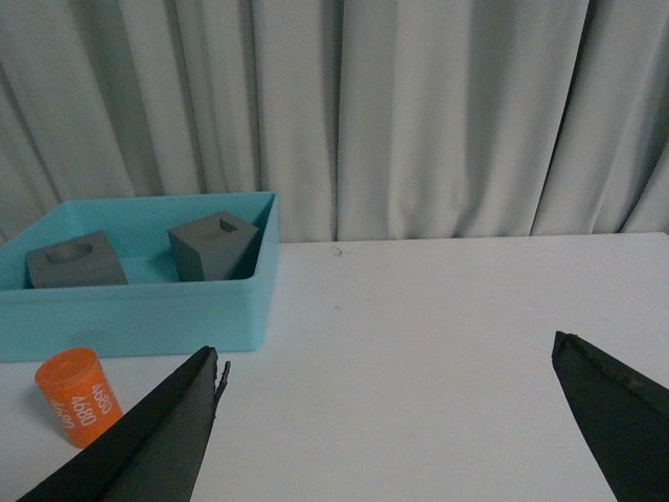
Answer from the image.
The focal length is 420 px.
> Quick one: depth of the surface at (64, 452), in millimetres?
378 mm
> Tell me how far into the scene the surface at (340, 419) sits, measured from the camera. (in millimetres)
407 mm
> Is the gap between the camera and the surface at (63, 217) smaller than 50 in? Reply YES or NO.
YES
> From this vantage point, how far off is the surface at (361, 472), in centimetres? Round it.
36 cm
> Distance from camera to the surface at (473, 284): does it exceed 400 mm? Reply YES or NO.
YES
